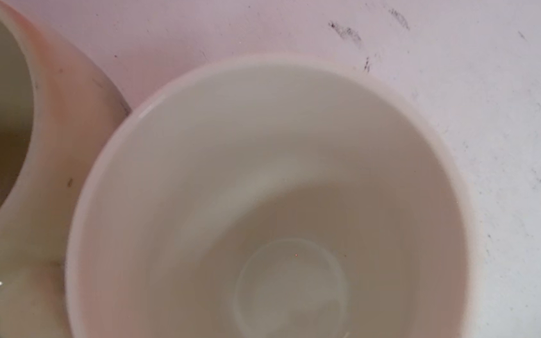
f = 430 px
Query: Say how far the spot at (68, 135) is from the spot at (191, 133). I need it in millimetres. Return JSON.
Result: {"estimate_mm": 37}
Query: Could you tell me how far apart the spot at (332, 51) and the spot at (398, 7) really are? I need it in millimetres. Return JSON.
Result: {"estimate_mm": 39}
Query: If I'm looking through this camera, how far away is the spot at (398, 7)? I need it in millimetres. Return JSON.
Result: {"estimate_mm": 221}
Query: The spot at (504, 191) is how far from the camera? I need it in millimetres. Return JSON.
Result: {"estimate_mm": 185}
Query: What is the distance between the camera and the spot at (191, 133)? I need it in millimetres. Return JSON.
Result: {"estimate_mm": 108}
Query: depth check: the spot at (52, 67) vs the spot at (332, 51), which is farther
Return JSON.
Result: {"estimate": "spot at (332, 51)"}
Query: I need the actual distance from the spot at (52, 67) to the spot at (504, 191), not the on-screen one. I need it in millimetres. Return JSON.
Result: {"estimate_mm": 175}
